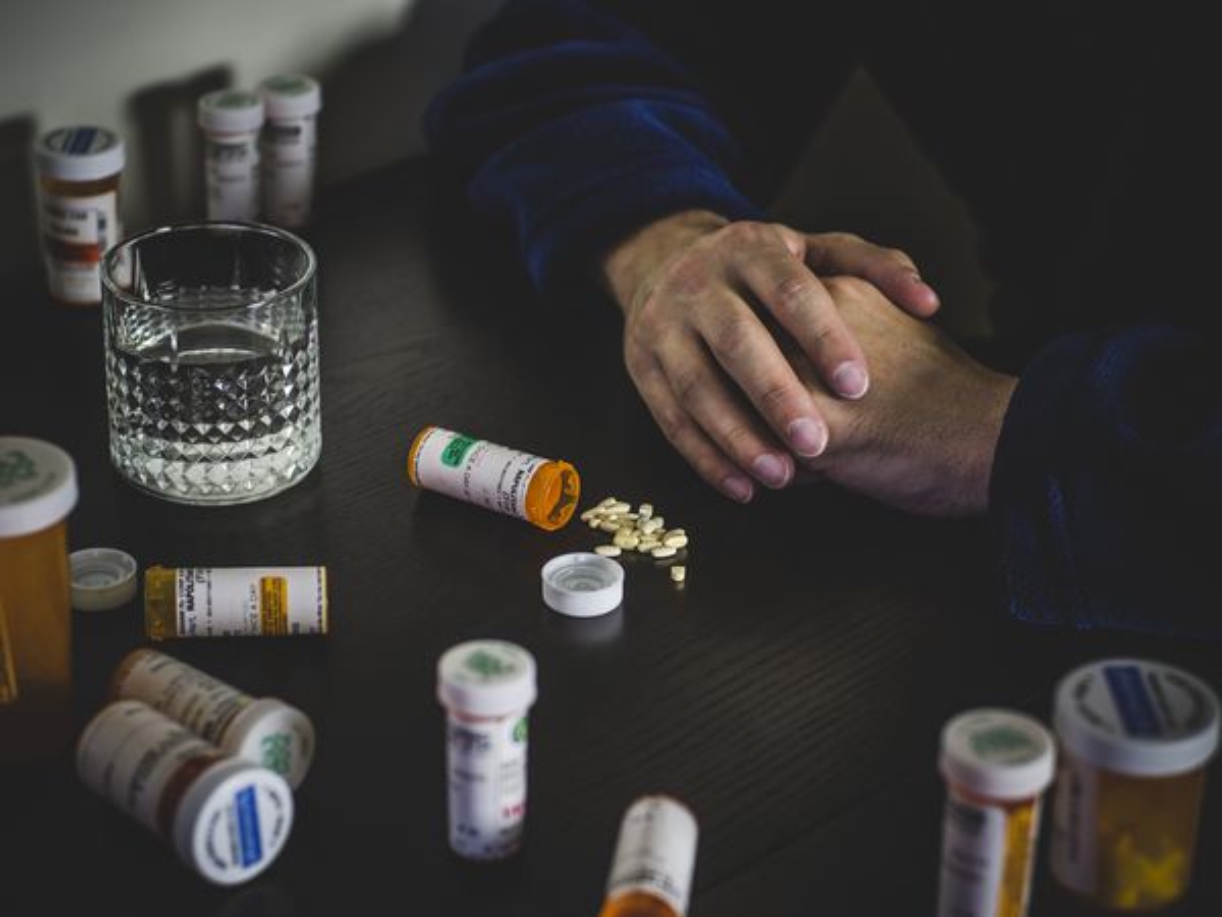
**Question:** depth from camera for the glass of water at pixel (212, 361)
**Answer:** 1006 millimetres

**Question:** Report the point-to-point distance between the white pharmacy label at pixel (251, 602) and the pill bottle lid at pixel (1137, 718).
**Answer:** 309 millimetres

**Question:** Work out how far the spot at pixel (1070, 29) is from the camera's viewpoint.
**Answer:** 1245 millimetres

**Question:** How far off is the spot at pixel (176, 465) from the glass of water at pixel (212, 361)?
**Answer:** 41 millimetres

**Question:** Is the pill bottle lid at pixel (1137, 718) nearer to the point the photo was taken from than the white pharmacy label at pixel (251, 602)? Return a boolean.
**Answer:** true

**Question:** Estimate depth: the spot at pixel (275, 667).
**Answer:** 919 millimetres

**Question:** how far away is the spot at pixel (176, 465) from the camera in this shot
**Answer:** 1003 millimetres

